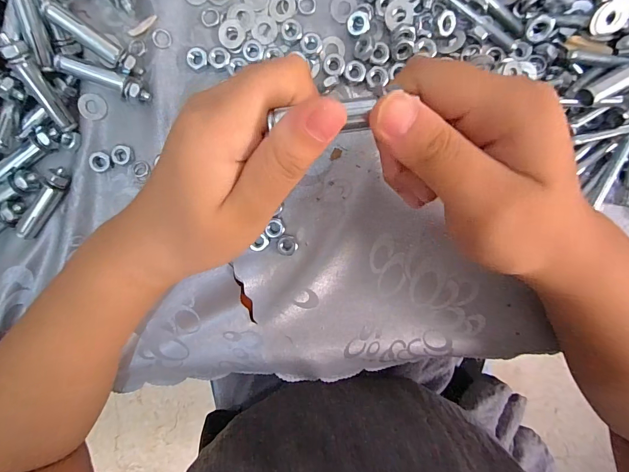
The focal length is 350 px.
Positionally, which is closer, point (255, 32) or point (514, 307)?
point (255, 32)

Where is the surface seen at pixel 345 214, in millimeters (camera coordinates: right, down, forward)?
(20, -14, 232)

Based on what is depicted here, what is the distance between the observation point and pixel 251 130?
0.12 meters

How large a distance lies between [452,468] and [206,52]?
1.041 feet

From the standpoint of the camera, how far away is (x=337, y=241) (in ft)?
0.77

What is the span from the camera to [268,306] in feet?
0.77

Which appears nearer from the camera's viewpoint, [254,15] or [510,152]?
[510,152]

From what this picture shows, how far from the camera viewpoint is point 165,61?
0.22m

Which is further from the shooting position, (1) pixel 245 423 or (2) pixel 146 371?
(1) pixel 245 423

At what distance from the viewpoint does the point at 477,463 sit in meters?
0.26

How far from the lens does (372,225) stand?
0.23 meters

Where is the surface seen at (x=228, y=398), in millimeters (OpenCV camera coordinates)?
(-115, 216, 445)

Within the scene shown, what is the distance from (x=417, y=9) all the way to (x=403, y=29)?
0.050ft

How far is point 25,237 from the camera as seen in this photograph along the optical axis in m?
0.22

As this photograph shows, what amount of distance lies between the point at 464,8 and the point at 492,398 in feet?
1.16

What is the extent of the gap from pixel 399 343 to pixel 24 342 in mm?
232

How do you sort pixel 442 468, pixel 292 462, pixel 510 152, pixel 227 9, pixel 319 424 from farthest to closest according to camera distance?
pixel 319 424
pixel 292 462
pixel 442 468
pixel 227 9
pixel 510 152

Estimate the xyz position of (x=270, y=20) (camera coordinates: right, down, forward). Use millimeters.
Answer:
(-29, -134, 218)

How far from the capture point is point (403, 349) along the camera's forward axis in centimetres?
24.6

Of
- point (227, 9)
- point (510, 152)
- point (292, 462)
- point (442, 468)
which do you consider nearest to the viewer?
point (510, 152)

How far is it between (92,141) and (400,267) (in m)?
0.22

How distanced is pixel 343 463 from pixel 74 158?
305 millimetres

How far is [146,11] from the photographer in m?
0.21
